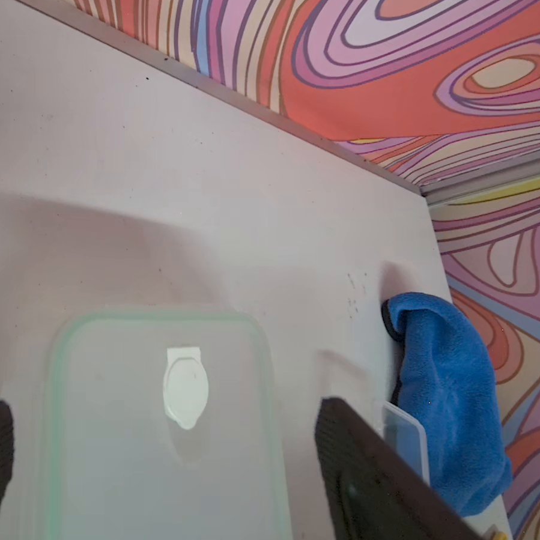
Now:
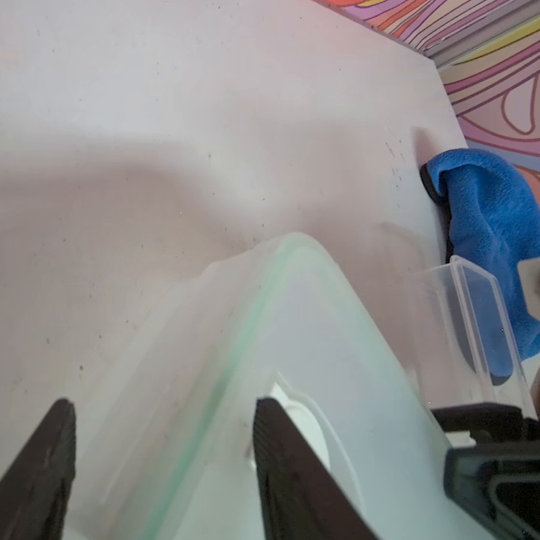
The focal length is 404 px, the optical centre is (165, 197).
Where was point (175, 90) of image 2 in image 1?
[142, 211]
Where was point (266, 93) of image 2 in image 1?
[229, 219]
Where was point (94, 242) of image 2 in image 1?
[39, 330]
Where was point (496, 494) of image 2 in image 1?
moved
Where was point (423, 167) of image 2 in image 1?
[384, 303]
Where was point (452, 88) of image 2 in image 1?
[441, 226]
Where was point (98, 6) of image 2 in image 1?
[92, 139]
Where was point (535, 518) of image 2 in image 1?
moved
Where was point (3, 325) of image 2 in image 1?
out of view
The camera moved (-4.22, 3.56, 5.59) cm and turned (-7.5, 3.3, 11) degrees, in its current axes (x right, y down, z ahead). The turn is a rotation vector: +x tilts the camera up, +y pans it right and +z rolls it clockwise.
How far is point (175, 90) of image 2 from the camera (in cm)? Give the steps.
Match in image 1: (142, 211)
Lens distortion: small, but non-square pixels can throw off triangulation
Depth by eye ≈ 24.3 cm
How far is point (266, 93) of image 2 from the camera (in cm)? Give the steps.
Match in image 1: (229, 219)
Lens distortion: small, but non-square pixels can throw off triangulation
Depth by eye ≈ 30.5 cm
